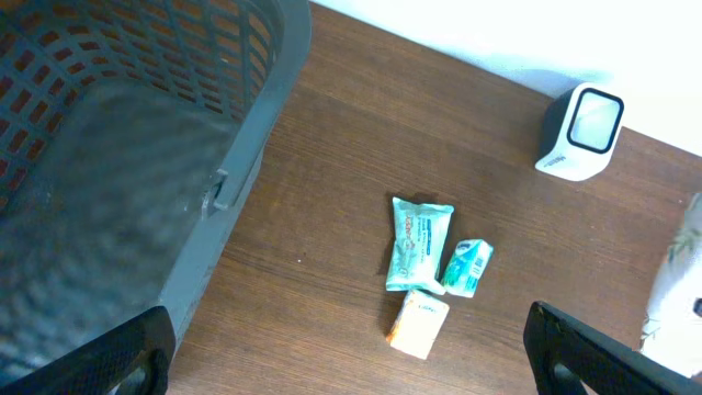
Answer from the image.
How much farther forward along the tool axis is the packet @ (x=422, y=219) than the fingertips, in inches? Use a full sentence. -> Only counting the approach direction, the packet @ (x=422, y=219) is forward of the fingertip plane by 14.1 inches.
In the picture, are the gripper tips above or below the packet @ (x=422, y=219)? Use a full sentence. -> The gripper tips appear below the packet @ (x=422, y=219) in the picture.
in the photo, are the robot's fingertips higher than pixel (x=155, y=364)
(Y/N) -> Y.
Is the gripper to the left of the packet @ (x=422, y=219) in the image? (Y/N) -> Y.
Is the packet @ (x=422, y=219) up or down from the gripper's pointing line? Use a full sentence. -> To aim directly at the packet @ (x=422, y=219), the end effector must shift, in its own frame, down.
